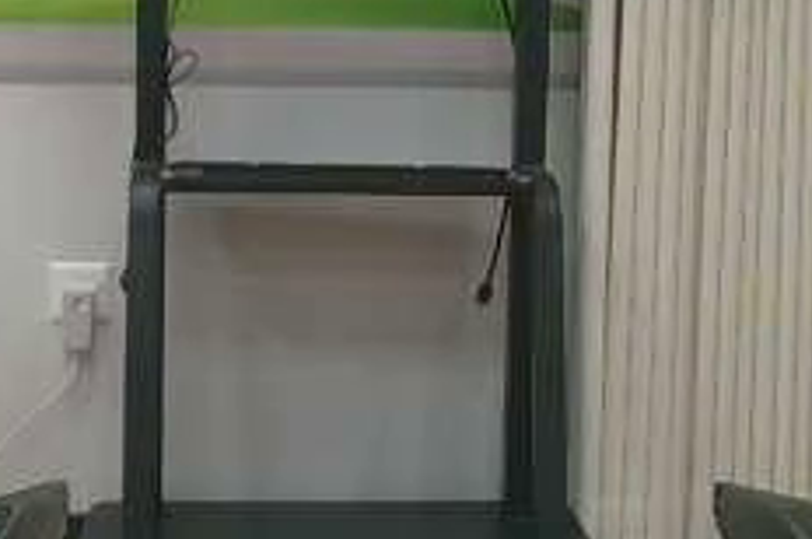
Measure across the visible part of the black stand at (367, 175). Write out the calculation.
True size ≈ 54.3 cm
Edge pixels: (135, 167), (554, 182)
Apparent size = √((554 − 135)² + (182 − 167)²) = 419 px
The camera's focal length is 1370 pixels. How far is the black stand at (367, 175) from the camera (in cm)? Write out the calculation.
Distance = focal length × true size / apparent size = 1370 × 54.3 / 419 = 177.5 cm
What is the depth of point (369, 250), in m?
2.026
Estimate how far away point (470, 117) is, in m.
2.018
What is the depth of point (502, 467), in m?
2.087
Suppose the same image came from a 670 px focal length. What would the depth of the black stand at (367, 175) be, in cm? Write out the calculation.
Distance = focal length × true size / apparent size = 670 × 54.3 / 419 = 86.8 cm
